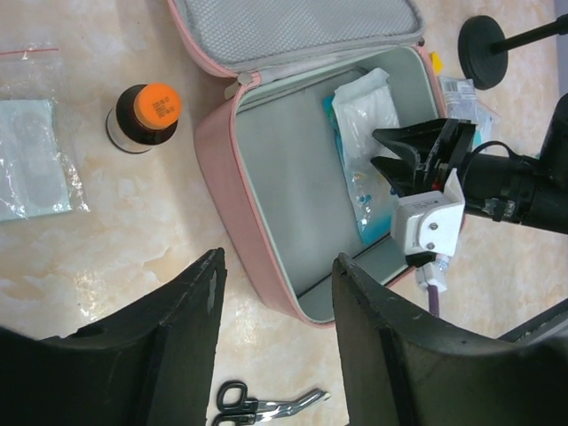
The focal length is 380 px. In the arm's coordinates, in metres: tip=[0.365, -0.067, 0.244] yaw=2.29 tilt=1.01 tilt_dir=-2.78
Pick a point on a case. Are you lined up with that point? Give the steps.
Case: at (295, 46)
Where the gripper would land if lowered straight down: (152, 245)
Error right in the picture: about 0.097 m
Error up in the picture: about 0.170 m
Picture right, in the arm's axes = (cos(yaw), sin(yaw)) = (cos(2.29), sin(2.29)) = (-0.659, 0.752)
Picture up, in the arm's axes = (-sin(yaw), cos(yaw)) = (-0.752, -0.659)
Move = error right * picture right + error up * picture up = 0.097 * (-0.659, 0.752) + 0.170 * (-0.752, -0.659) = (-0.192, -0.039) m
Goal = tip + move = (0.365, -0.067) + (-0.192, -0.039) = (0.173, -0.106) m
Distance to move = sqrt((-0.192)^2 + (-0.039)^2) = 0.196 m
Lined up (within 0.02 m)? 0.196 >= 0.02, so no
